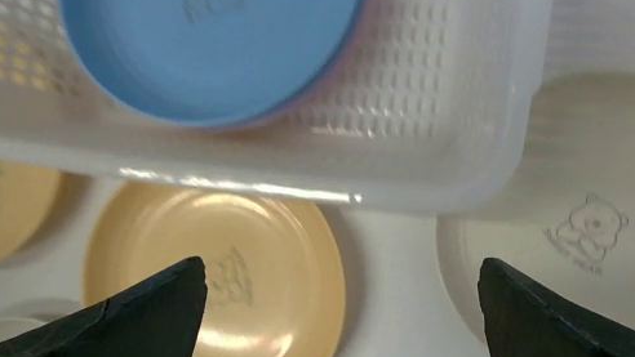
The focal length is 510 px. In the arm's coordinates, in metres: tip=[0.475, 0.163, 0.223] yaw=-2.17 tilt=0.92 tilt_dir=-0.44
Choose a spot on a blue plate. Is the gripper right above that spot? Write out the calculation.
Blue plate: at (208, 9)
Where the gripper would land: (414, 242)
Error right in the image ≈ -0.133 m
Error up in the image ≈ 0.156 m
Image right, in the arm's axes = (cos(yaw), sin(yaw)) = (cos(-2.17), sin(-2.17)) = (-0.564, -0.826)
Image up, in the arm's axes = (-sin(yaw), cos(yaw)) = (0.826, -0.564)
Move = error right × image right + error up × image up = -0.133 × (-0.564, -0.826) + 0.156 × (0.826, -0.564) = (0.204, 0.022) m
New position = tip + move = (0.475, 0.163) + (0.204, 0.022) = (0.679, 0.185) m
Length of the move = √(0.204² + 0.022²) = 0.205 m
Lined up (within 0.02 m)? 0.205 ≥ 0.02, so no
